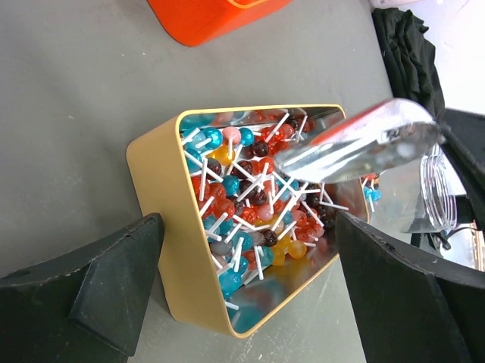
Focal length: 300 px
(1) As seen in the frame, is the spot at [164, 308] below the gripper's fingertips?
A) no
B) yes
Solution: B
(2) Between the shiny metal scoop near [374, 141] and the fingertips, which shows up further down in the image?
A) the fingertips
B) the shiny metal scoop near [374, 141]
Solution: A
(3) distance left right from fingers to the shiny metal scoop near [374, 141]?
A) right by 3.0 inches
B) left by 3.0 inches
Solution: A
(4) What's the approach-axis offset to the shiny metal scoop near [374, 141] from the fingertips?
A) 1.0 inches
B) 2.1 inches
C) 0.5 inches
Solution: B
